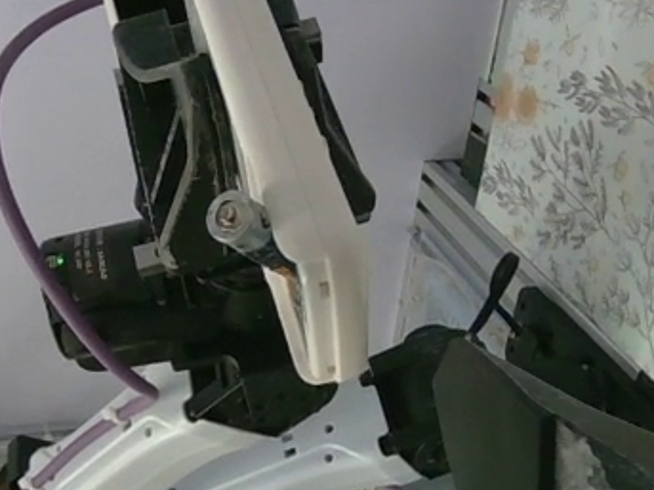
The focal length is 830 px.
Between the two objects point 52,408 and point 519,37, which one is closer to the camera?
point 519,37

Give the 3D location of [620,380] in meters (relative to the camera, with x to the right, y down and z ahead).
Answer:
(0.181, 0.085, 0.544)

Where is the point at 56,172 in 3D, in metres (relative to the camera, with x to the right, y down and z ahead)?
(-0.242, -0.065, 0.711)

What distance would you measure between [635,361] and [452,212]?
10.25 inches

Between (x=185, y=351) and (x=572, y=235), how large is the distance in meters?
0.32

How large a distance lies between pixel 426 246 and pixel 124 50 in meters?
0.57

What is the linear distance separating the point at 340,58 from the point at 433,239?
0.642ft

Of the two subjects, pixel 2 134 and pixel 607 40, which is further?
pixel 2 134

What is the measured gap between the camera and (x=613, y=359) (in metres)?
0.56

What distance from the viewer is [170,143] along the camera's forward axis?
0.790ft

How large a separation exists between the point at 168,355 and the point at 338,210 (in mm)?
240

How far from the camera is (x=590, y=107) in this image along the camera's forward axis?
1.875 ft

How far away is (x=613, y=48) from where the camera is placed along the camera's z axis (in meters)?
0.55

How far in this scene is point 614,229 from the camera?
0.55 meters

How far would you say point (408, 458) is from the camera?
0.51 m

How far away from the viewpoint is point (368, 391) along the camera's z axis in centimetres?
52.1

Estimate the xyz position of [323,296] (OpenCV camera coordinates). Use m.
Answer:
(-0.001, 0.010, 0.160)

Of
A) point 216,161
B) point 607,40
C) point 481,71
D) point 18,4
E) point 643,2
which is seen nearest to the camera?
point 216,161

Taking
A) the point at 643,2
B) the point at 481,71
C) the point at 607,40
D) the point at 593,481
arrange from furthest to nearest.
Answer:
the point at 481,71 > the point at 607,40 > the point at 643,2 > the point at 593,481

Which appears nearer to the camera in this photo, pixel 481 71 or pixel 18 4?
pixel 18 4

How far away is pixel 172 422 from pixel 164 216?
19.6 centimetres

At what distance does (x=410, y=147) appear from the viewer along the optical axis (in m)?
0.80

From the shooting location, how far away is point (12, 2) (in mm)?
634
